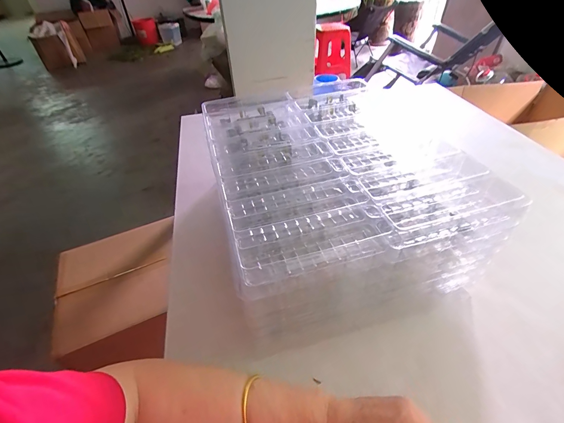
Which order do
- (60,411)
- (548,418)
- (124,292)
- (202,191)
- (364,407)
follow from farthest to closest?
1. (124,292)
2. (202,191)
3. (548,418)
4. (364,407)
5. (60,411)

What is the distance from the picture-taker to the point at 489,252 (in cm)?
39.0

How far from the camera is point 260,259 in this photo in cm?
33.3

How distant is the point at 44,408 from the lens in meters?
0.231

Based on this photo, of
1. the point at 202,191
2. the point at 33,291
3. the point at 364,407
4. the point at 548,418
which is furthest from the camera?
the point at 33,291

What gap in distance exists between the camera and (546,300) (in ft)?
1.380

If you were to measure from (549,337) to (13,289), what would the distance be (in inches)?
87.15

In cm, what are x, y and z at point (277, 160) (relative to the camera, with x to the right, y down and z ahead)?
(-0.8, -8.2, 47.9)

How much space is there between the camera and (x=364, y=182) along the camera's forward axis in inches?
16.42

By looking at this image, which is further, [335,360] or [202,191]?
[202,191]

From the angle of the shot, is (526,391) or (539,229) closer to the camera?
(526,391)

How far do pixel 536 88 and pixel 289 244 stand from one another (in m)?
2.577

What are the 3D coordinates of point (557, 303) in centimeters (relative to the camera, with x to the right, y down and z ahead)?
(38.9, 13.0, 41.7)

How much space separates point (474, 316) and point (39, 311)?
213.4cm

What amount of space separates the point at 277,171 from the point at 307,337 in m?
0.246

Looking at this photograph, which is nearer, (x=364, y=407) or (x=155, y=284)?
(x=364, y=407)

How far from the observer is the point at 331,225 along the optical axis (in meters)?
0.362

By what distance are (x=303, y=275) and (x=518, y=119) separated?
265.3 centimetres

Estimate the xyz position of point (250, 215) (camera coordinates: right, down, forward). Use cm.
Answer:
(-4.1, 0.6, 38.3)

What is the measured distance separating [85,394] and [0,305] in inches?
76.32

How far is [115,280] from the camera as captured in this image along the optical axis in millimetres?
835

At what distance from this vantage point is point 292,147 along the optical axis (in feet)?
1.610

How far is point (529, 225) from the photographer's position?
514 mm
